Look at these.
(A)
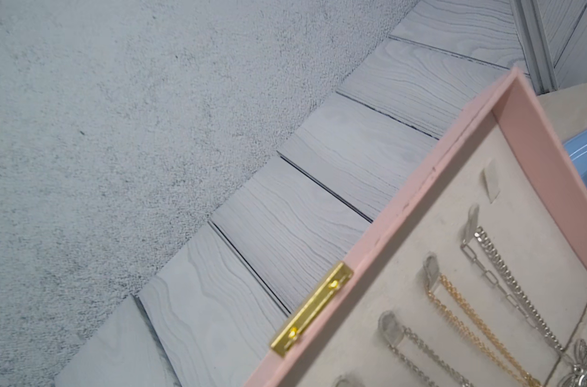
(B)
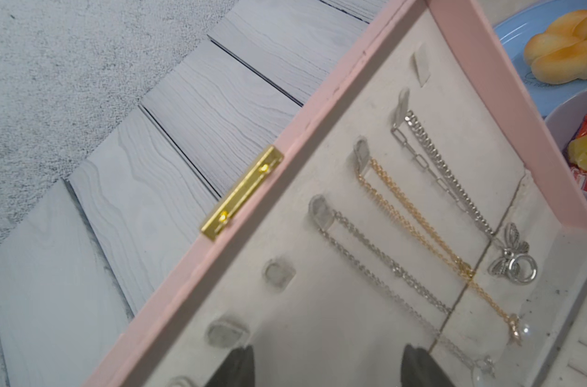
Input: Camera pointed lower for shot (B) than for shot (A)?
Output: yes
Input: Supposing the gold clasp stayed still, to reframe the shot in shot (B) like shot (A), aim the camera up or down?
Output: up
